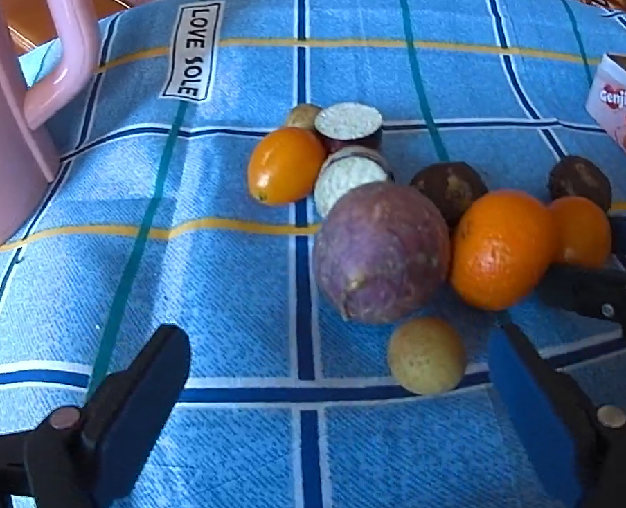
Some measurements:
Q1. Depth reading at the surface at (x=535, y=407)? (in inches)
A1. 3.1

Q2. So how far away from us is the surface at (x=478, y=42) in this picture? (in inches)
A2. 10.8

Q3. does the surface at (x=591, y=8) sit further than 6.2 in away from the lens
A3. Yep.

